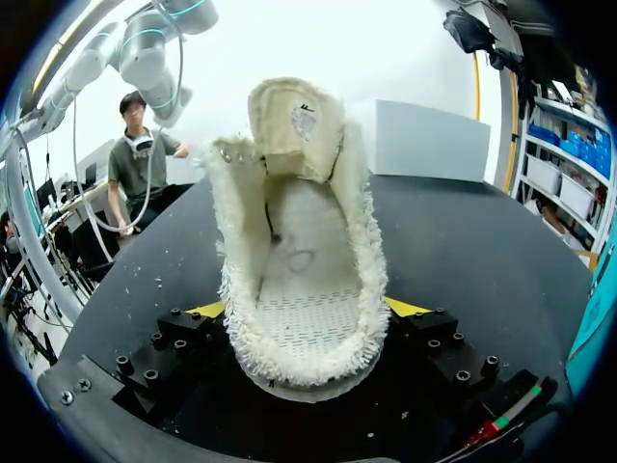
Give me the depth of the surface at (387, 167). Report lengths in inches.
It's 13.7 in away.
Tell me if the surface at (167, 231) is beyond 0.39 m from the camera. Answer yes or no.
No.
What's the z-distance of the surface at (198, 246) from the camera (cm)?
Looks like 18.0 cm.
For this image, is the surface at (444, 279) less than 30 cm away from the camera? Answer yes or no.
Yes.
